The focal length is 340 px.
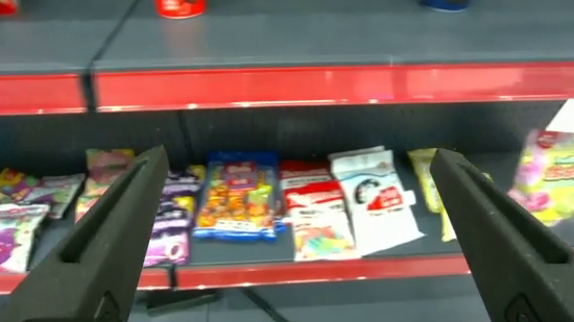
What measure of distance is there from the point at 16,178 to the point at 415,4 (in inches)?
35.22

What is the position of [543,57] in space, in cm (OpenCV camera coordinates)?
(27.3, -11.0, 37.8)

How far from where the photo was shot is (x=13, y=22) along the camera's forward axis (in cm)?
45.1

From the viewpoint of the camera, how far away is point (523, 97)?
38.0cm

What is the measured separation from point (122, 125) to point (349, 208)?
52.6cm

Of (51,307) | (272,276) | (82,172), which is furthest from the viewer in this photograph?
(82,172)

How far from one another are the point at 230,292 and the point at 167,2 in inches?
31.84

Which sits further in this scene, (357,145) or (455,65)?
(357,145)

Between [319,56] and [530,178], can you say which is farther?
[530,178]

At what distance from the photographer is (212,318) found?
94.1 cm

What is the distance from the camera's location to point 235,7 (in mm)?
486

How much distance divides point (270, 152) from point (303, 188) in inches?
5.39

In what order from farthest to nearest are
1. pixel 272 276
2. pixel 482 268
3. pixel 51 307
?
1. pixel 272 276
2. pixel 482 268
3. pixel 51 307

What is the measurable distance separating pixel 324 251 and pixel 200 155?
0.376 meters

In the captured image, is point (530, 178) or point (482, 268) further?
point (530, 178)

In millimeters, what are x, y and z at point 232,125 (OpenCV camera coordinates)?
(-124, -79, 775)

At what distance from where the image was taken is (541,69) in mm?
378

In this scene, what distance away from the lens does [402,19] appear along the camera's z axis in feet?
1.504

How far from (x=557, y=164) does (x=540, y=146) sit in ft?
0.157

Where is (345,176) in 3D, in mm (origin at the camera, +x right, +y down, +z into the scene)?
(125, 35, 738)

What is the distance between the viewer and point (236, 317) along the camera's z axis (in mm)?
948

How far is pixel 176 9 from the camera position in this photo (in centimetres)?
44.7

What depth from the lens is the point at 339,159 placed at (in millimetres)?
752
